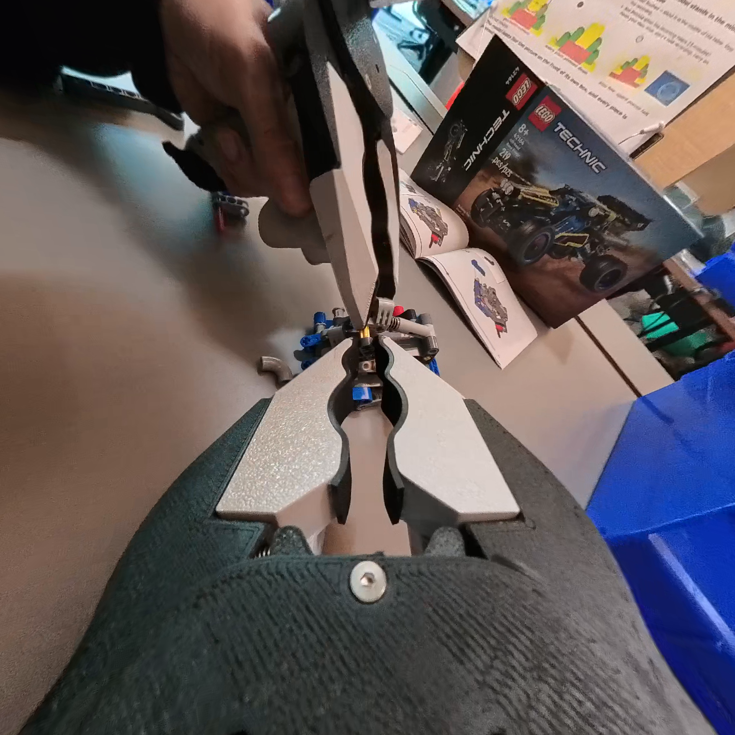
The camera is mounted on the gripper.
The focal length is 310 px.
| nearer to lens (the spot at pixel <473, 4> / the spot at pixel <143, 324>) | The spot at pixel <143, 324> |
| distance the spot at pixel <473, 4> to the spot at pixel <154, 8> | 3961 millimeters |
| the spot at pixel <154, 8>-to-spot at pixel <559, 154> depth gap | 148 millimeters |
| the spot at pixel <98, 9> depth (from camera) | 147 millimeters |
| the spot at pixel <526, 204> distance to camera | 322 millimeters |
